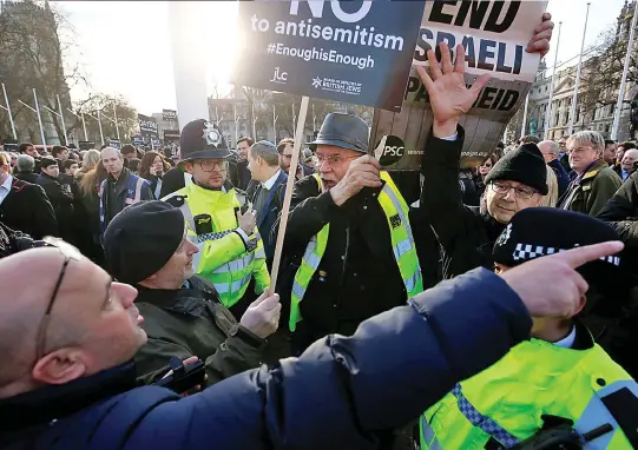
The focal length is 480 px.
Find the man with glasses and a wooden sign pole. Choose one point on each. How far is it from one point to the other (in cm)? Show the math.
Man with glasses: pixel (346, 238), depth ≈ 183.0 cm
Wooden sign pole: pixel (287, 194), depth ≈ 129.5 cm
Offset across the image ≈ 23.3 cm
Depth offset = 183.0 − 129.5 = 53.5 cm
Straight-line distance = √(offset across the image² + depth offset²) = √(23.3² + 53.5²) = 58.4 cm
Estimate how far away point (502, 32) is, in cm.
140.4
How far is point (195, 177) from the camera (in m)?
2.35
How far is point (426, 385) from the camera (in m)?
0.78
